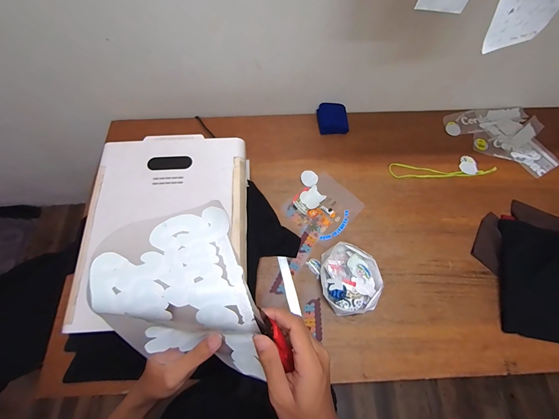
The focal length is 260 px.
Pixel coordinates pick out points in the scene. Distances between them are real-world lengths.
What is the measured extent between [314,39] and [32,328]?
4.500 feet

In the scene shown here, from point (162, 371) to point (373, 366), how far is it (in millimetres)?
615

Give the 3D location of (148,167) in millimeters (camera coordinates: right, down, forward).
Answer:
(-361, -116, 725)

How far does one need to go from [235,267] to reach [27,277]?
1115 millimetres

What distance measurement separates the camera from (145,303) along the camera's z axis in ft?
0.829

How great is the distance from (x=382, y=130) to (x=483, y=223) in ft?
1.520

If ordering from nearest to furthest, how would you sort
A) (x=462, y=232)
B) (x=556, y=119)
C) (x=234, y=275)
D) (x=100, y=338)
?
(x=234, y=275) < (x=100, y=338) < (x=462, y=232) < (x=556, y=119)

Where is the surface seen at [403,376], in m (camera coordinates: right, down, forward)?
(0.329, 0.441, 0.699)

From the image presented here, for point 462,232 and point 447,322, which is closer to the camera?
point 447,322

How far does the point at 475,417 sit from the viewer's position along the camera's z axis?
127.6cm

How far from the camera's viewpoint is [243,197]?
71.3cm

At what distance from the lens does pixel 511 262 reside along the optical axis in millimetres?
782

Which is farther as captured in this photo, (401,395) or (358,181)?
(401,395)

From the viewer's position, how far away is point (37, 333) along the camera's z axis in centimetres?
91.3

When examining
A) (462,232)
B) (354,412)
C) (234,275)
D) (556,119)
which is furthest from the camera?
(354,412)

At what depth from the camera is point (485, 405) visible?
50.22 inches

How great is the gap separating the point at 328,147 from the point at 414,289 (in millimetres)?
555

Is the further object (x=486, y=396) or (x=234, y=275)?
(x=486, y=396)

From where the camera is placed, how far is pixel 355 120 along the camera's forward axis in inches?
40.57

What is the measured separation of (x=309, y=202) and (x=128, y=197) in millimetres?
531

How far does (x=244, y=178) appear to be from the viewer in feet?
2.431

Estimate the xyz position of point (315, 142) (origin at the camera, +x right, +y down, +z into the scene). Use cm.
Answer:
(13.6, -25.1, 99.4)

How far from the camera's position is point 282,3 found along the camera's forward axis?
0.776 m
